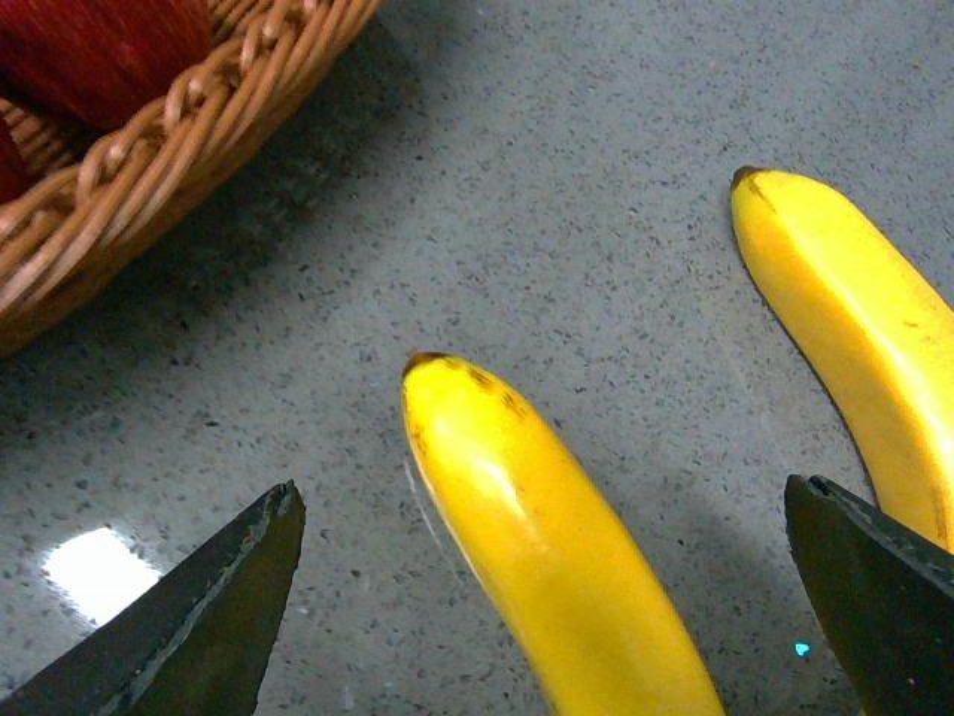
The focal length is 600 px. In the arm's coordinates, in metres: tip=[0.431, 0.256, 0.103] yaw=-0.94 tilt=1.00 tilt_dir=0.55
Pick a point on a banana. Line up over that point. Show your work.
Banana: at (555, 560)
Spot straight below the gripper: (485, 545)
Offset right in the image ≈ 0.016 m
Offset up in the image ≈ -0.004 m
Image right, in the arm's axes = (cos(yaw), sin(yaw)) = (cos(-0.94), sin(-0.94)) = (0.590, -0.808)
Image up, in the arm's axes = (-sin(yaw), cos(yaw)) = (0.808, 0.590)
Move = offset right × image right + offset up × image up = 0.016 × (0.590, -0.808) + (-0.004) × (0.808, 0.590) = (0.006, -0.015) m
New position = tip + move = (0.431, 0.256) + (0.006, -0.015) = (0.437, 0.241) m
Distance to move = √(0.006² + (-0.015)²) = 0.016 m
Lined up before the move (within 0.02 m)? 0.016 < 0.02, so yes
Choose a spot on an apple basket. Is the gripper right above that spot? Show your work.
Apple basket: at (111, 193)
Spot straight below the gripper: (485, 545)
Offset right in the image ≈ -0.088 m
Offset up in the image ≈ 0.064 m
Image right, in the arm's axes = (cos(yaw), sin(yaw)) = (cos(-0.94), sin(-0.94)) = (0.590, -0.808)
Image up, in the arm's axes = (-sin(yaw), cos(yaw)) = (0.808, 0.590)
Move = offset right × image right + offset up × image up = -0.088 × (0.590, -0.808) + 0.064 × (0.808, 0.590) = (0.000, 0.109) m
New position = tip + move = (0.431, 0.256) + (0.000, 0.109) = (0.431, 0.365) m
Distance to move = √(0.000² + 0.109²) = 0.109 m
Lined up (within 0.02 m)? 0.109 ≥ 0.02, so no
